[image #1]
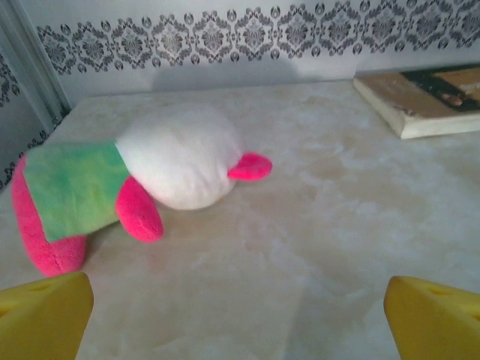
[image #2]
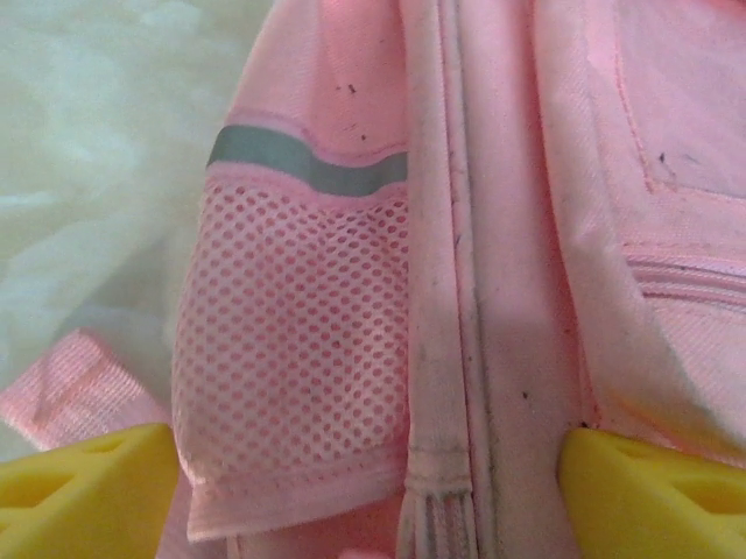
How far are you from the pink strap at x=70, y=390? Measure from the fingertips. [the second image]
3.2 in
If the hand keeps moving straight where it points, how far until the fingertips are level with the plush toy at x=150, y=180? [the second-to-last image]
5.3 in
